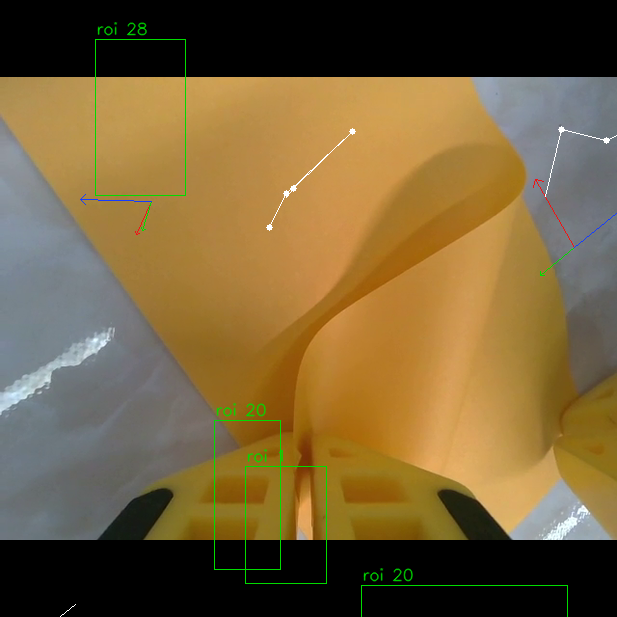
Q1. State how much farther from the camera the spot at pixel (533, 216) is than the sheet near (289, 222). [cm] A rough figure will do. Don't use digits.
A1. two centimetres

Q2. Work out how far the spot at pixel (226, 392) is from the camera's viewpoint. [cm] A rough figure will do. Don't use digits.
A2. nine centimetres

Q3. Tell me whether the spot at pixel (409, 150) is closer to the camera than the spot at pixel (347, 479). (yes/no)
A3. no

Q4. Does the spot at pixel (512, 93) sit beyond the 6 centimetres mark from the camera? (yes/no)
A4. yes

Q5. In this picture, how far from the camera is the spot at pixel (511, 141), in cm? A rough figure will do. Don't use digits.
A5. ten centimetres

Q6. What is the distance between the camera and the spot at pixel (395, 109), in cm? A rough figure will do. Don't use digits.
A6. nine centimetres

